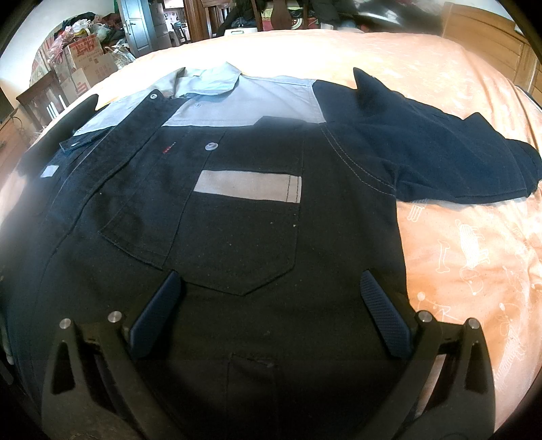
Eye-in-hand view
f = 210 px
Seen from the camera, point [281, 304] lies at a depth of 108 mm.
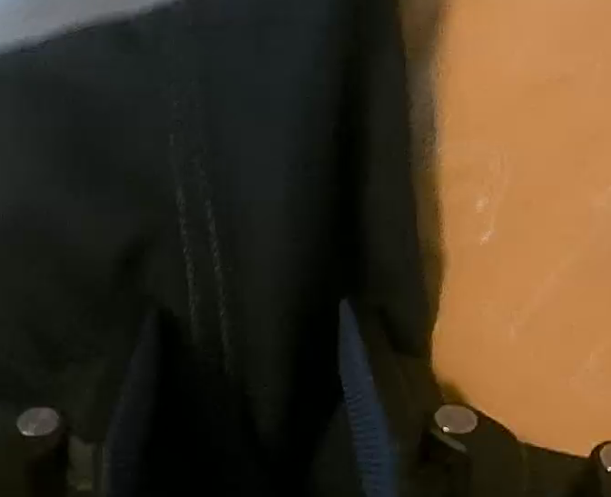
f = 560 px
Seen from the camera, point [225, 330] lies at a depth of 117 mm.
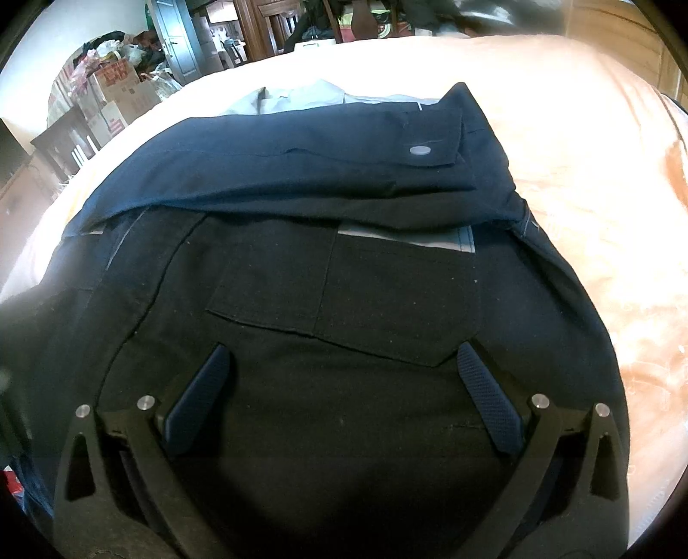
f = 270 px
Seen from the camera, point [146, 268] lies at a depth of 151 mm.
